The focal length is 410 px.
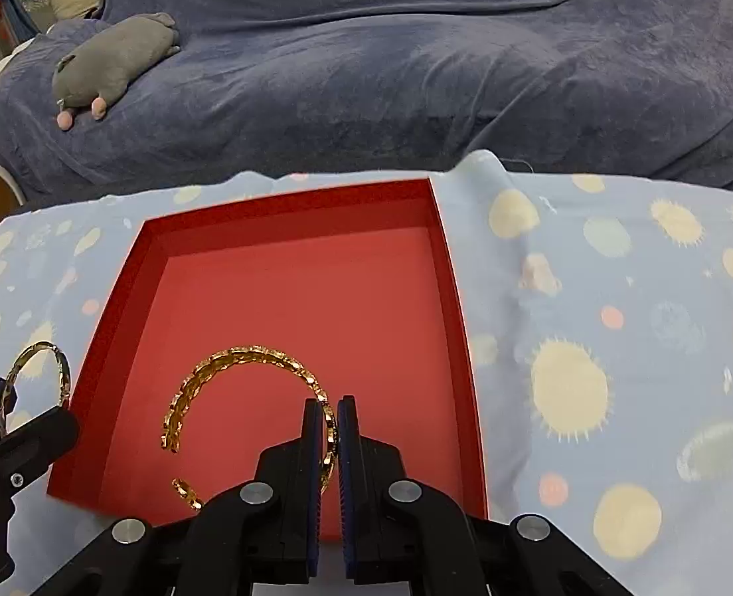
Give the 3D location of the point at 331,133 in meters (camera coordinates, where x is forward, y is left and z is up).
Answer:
(0.786, 0.066, 0.332)

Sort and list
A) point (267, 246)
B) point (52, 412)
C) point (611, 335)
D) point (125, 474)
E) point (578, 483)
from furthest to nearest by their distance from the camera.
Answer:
point (267, 246), point (611, 335), point (125, 474), point (578, 483), point (52, 412)

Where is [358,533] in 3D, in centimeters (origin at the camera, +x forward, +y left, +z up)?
(6.9, 0.1, -4.5)

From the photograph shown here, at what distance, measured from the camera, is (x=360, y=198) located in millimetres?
310

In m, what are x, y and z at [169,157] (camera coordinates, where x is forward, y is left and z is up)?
(0.845, 0.453, 0.333)

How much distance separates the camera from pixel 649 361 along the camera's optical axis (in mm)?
236

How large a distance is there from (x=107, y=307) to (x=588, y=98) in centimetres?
85.1

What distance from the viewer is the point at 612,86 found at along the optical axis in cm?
64.1

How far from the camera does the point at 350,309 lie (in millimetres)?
290

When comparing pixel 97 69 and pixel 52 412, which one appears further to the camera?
pixel 97 69

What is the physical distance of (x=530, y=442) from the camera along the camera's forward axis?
0.208 meters

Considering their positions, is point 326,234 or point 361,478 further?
point 326,234

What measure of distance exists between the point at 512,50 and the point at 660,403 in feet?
2.490

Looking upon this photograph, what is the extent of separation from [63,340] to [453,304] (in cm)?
33.6

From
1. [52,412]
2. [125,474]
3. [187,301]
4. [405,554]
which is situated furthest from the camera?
[187,301]

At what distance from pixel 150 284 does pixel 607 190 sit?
431 mm

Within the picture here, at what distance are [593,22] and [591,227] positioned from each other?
0.881 m

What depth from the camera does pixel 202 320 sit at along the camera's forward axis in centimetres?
30.0

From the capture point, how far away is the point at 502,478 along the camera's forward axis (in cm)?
20.3

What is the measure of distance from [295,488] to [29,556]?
291 millimetres

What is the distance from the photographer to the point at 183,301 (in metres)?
0.314

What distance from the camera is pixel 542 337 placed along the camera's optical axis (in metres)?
0.241
